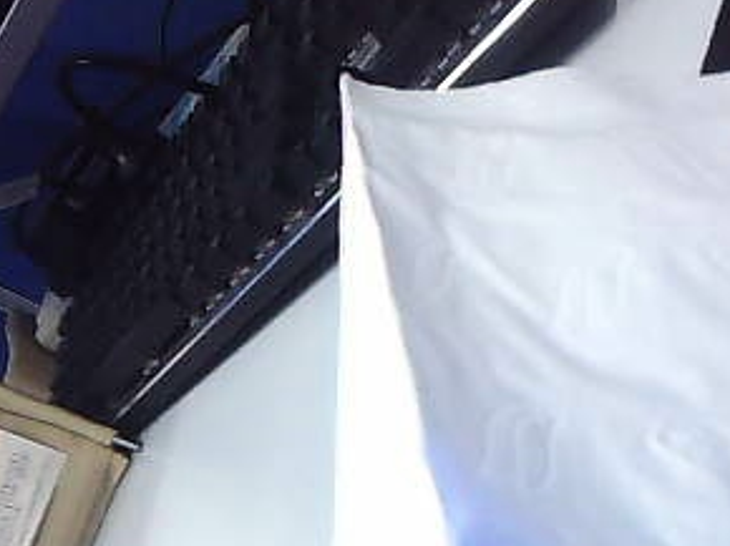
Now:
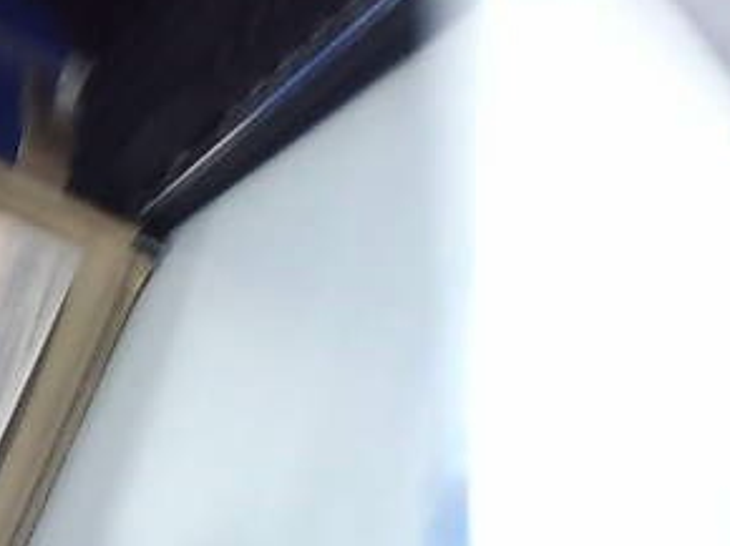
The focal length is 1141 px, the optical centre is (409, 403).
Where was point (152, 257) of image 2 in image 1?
[127, 455]
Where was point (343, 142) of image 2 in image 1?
[286, 338]
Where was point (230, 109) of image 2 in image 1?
[191, 321]
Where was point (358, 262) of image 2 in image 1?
[302, 429]
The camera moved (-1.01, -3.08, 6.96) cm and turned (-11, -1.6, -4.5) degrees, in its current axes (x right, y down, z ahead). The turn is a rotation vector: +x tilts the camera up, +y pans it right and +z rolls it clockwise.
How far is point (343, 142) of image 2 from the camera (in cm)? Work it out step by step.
In image 1: (286, 338)
Lens distortion: small
Corrected for the turn = (286, 338) rotated by (11, 1.6, 4.5) degrees = (329, 105)
Shift in y = 105 - 142 = -37 px
Pixels from centre = 105 - 403 = -298 px
Depth = (focal length × move down - pixels from centre × move ahead) / shift = (1141 × (-3.08) - (-298) × 6.96) / (-37) = (-3514.28 - (-2074.08)) / (-37) = -1440.2 / (-37) = 38.9 cm
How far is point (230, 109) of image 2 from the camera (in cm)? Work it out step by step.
In image 1: (191, 321)
Lens distortion: small
Corrected for the turn = (191, 321) rotated by (11, 1.6, 4.5) degrees = (233, 80)
Shift in y = 80 - 109 = -29 px
Pixels from centre = 80 - 403 = -323 px
Depth = (focal length × move down - pixels from centre × move ahead) / shift = (1141 × (-3.08) - (-323) × 6.96) / (-29) = (-3514.28 - (-2248.08)) / (-29) = -1266.2 / (-29) = 43.7 cm
